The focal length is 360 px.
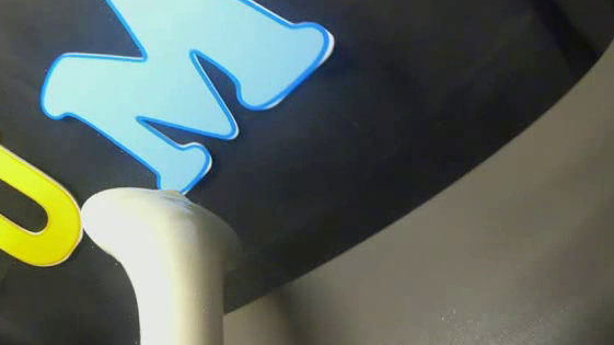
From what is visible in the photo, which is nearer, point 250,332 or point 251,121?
point 250,332

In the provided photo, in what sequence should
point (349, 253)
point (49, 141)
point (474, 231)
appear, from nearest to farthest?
point (474, 231) < point (349, 253) < point (49, 141)

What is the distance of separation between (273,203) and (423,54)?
1.077 ft

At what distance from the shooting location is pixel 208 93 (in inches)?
17.57

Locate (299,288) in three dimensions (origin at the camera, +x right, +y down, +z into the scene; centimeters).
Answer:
(-0.2, 8.5, 22.3)

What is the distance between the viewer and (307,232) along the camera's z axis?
55.5cm

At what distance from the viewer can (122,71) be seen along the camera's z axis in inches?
16.50

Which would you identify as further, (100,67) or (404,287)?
(100,67)

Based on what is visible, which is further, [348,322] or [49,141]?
[49,141]

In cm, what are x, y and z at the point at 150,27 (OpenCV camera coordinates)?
(-17.6, -22.0, 39.4)

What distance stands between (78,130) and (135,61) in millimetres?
156

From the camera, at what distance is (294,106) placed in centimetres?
46.3

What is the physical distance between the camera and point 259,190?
52.1 cm

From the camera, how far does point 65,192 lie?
1.629ft

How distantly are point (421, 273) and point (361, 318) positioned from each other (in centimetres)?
4.2

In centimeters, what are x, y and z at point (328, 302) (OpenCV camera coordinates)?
(1.7, 8.5, 20.0)

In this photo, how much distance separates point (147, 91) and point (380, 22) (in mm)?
322

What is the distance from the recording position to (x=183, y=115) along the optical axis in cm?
45.8

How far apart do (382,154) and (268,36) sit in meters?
0.230

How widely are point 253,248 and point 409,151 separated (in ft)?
0.981

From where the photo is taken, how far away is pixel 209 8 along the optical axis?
389 mm

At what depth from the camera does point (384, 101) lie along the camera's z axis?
18.24 inches

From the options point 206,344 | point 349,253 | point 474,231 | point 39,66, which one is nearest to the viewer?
point 206,344
